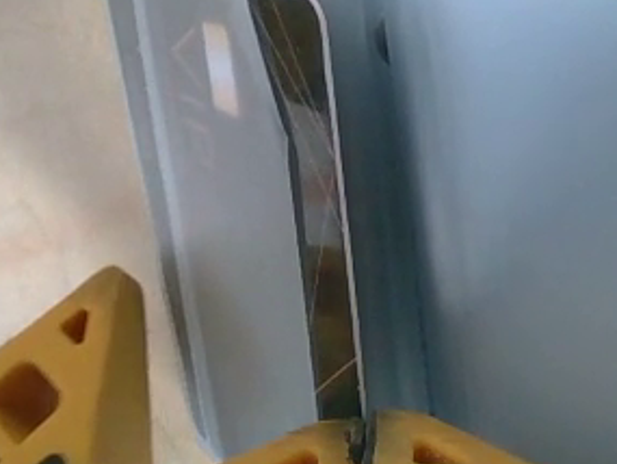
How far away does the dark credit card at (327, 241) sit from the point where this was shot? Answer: 11.1 centimetres
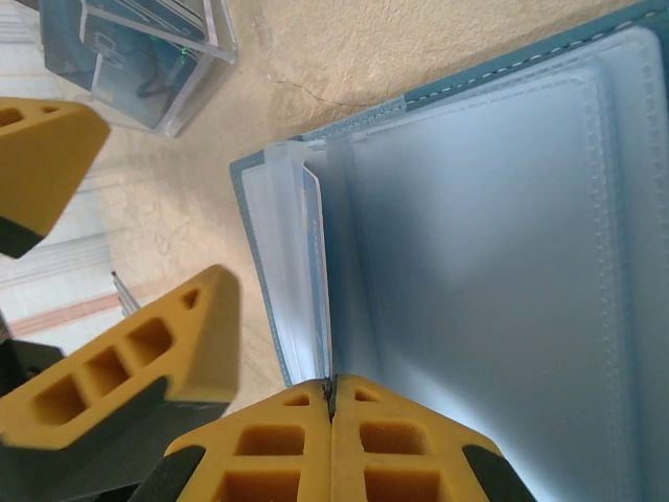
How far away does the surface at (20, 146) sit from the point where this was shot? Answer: 15.4 centimetres
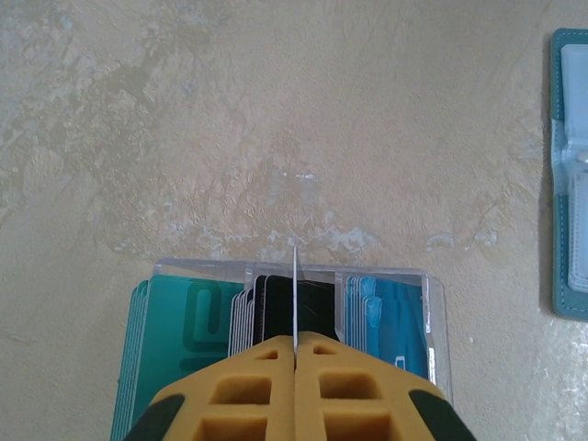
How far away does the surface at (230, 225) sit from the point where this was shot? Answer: 19.9 centimetres
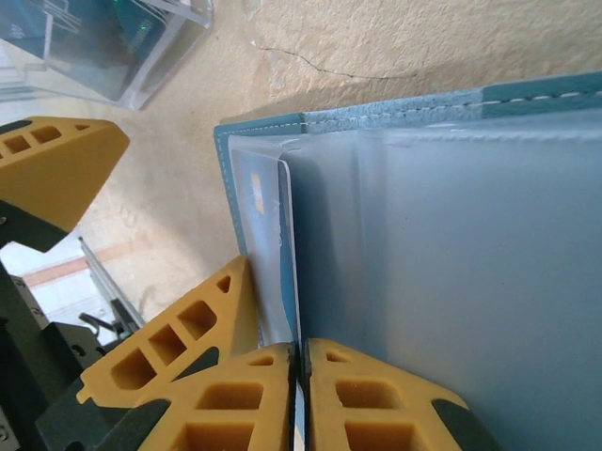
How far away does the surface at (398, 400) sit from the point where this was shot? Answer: 6.7 centimetres
